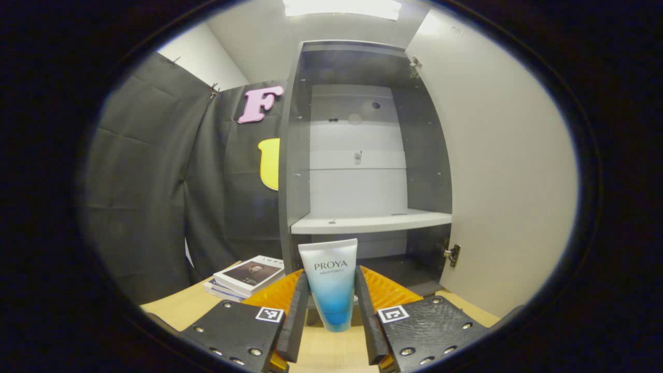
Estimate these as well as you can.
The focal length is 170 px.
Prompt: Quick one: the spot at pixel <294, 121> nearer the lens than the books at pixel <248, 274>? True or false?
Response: True

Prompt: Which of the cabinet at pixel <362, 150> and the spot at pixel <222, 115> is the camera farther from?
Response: spot at pixel <222, 115>

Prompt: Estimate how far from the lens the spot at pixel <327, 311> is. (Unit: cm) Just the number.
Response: 12.5

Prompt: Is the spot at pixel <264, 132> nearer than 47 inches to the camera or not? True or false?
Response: True

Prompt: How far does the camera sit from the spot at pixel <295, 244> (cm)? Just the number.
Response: 32.4

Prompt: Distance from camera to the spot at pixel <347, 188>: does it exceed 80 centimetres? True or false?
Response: False

